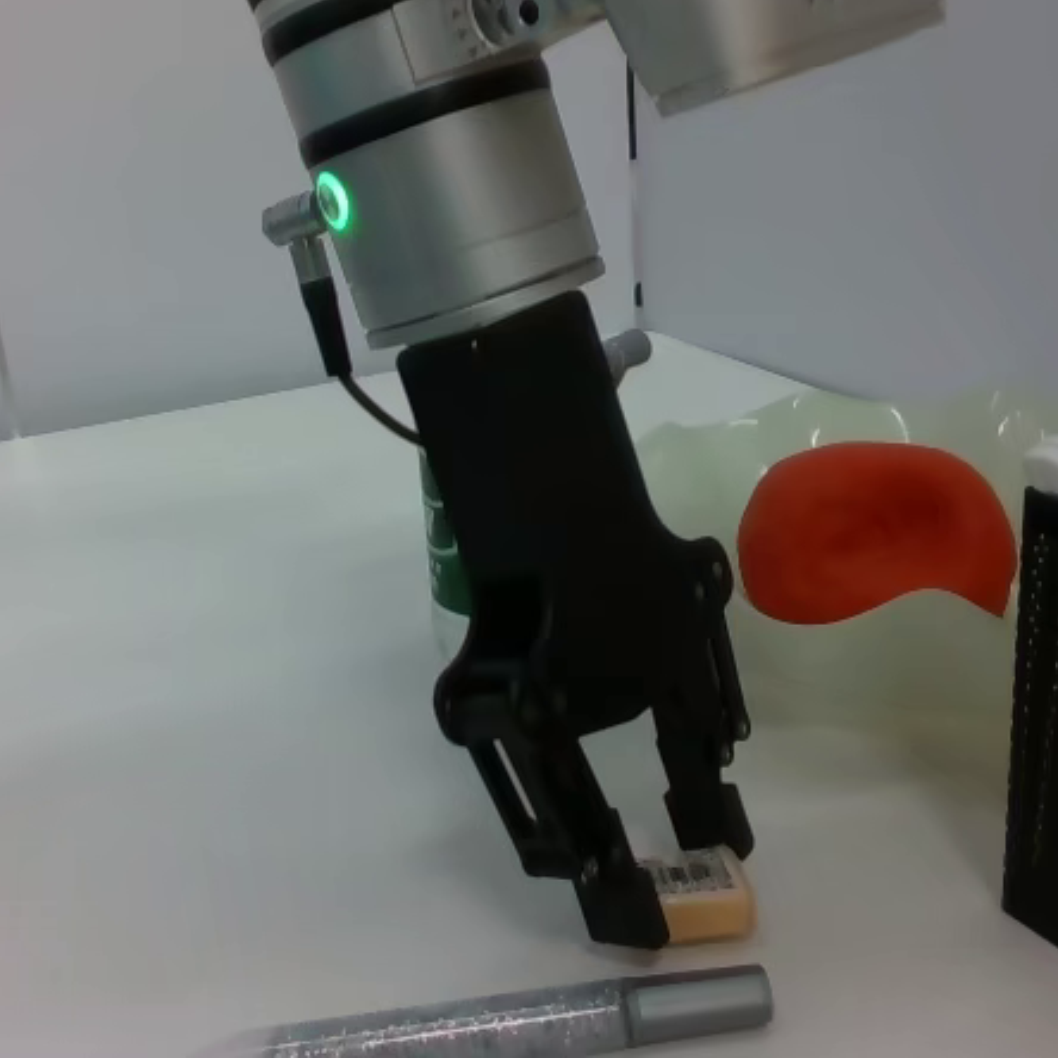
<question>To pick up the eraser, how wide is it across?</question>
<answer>0.9 inches.</answer>
